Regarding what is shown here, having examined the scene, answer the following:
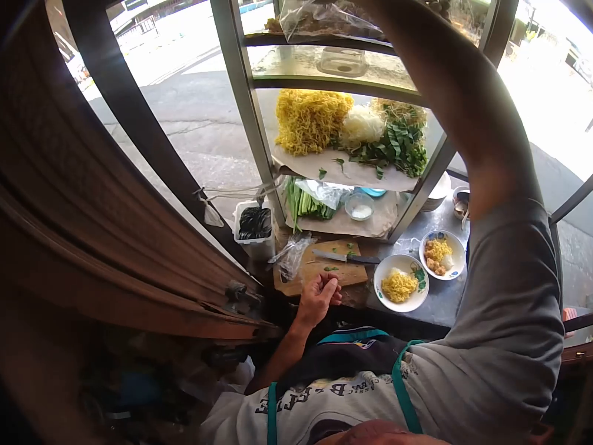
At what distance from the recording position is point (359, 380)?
23.3 centimetres

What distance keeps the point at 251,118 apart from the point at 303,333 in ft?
1.444

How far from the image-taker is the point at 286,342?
0.448 metres

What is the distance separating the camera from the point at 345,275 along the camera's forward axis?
0.669 m

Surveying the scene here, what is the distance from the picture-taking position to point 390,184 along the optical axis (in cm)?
47.6

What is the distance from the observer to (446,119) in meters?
0.165

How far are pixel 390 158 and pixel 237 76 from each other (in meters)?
0.375

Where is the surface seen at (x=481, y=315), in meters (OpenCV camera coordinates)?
(0.157, 0.082, 0.135)

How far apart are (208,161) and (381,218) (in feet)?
9.089

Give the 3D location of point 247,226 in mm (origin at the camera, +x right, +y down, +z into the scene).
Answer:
(-133, 12, 607)

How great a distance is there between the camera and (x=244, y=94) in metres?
0.328

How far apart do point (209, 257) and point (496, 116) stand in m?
0.475

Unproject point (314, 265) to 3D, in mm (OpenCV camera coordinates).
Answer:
(54, 132, 690)

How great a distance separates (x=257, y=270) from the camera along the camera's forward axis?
2.384 feet

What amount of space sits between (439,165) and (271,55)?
0.402 metres

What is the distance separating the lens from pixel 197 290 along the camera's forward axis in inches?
15.16

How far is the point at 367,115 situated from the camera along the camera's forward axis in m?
0.487

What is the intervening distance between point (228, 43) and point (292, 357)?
0.588 m
